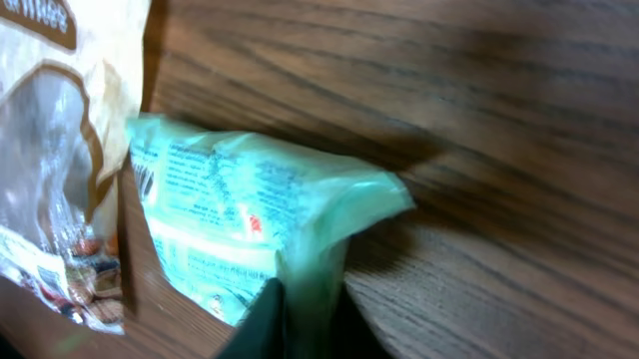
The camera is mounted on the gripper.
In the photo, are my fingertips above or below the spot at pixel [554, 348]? Above.
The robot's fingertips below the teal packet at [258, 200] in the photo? Yes.
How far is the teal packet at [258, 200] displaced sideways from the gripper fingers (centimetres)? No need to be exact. Left by 2 centimetres.
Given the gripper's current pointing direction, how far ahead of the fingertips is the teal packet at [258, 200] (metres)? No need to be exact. 0.02 metres.
